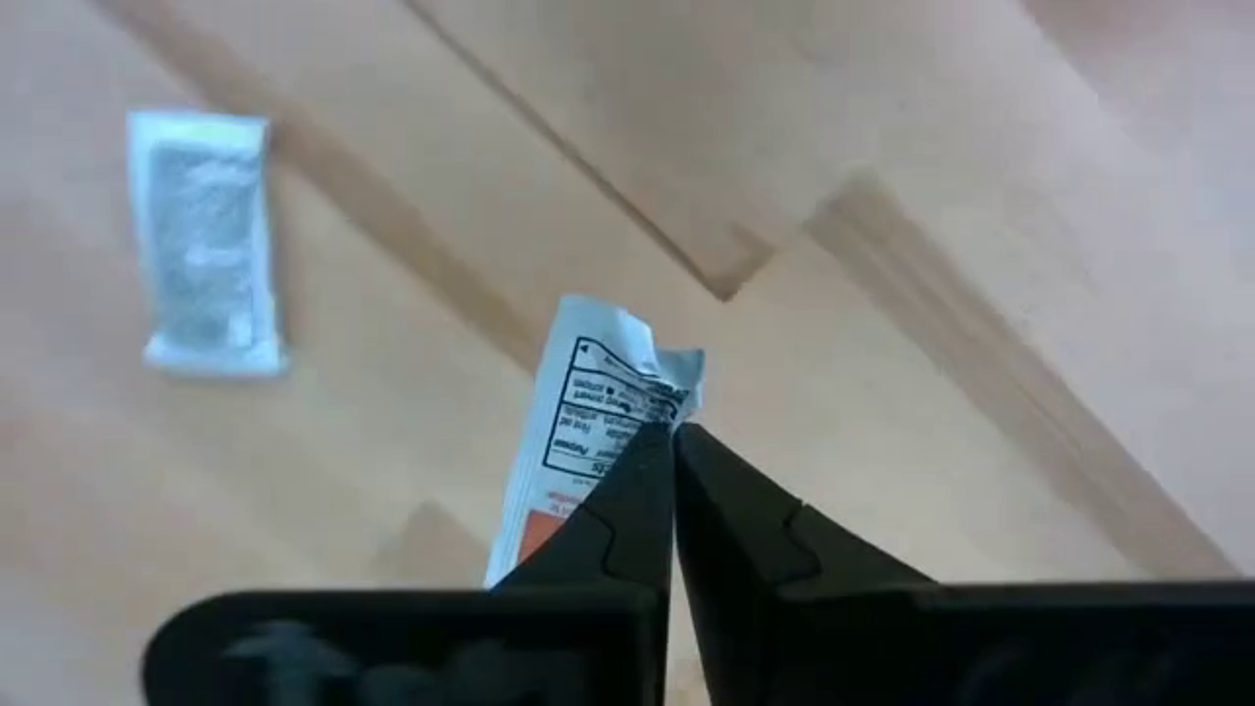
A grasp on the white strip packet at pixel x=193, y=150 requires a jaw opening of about 3.0 centimetres.
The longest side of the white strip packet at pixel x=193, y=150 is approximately 6.0 centimetres.
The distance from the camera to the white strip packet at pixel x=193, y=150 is 13.8 centimetres.
